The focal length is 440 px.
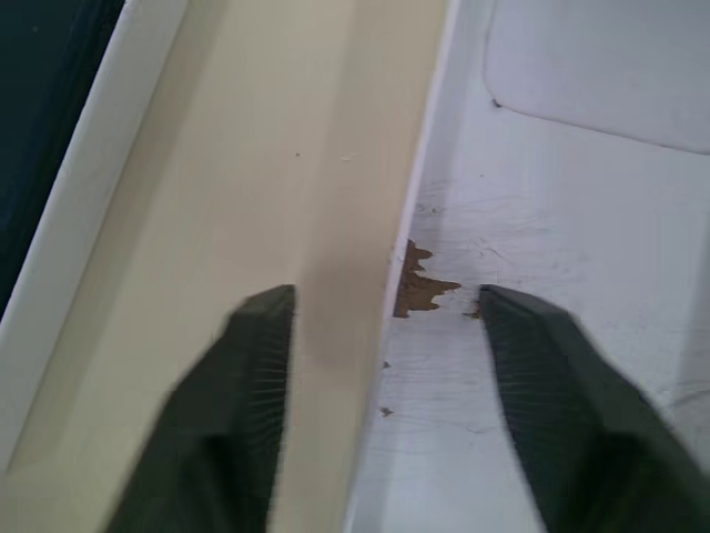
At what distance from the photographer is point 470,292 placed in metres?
0.111

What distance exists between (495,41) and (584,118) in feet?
0.103

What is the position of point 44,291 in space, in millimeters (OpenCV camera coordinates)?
(-73, 6, 104)

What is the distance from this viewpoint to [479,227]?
113mm

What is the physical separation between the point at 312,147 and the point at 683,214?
0.328ft

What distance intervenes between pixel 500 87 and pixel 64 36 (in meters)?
0.112

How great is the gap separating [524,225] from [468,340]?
0.109 feet

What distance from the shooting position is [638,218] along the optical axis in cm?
11.4

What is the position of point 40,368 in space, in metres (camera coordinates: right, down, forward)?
(-0.080, 0.027, 0.113)

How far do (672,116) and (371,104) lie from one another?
0.261ft

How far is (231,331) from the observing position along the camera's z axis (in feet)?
0.249

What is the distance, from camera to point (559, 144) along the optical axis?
4.54 inches

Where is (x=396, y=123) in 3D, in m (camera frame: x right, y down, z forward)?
(0.012, -0.037, 0.112)

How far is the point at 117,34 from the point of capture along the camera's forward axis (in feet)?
0.331

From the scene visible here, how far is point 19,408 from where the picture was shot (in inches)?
4.36

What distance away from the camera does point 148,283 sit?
117 millimetres

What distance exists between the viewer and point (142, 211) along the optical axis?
0.118 metres

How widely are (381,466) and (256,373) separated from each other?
5.3 cm
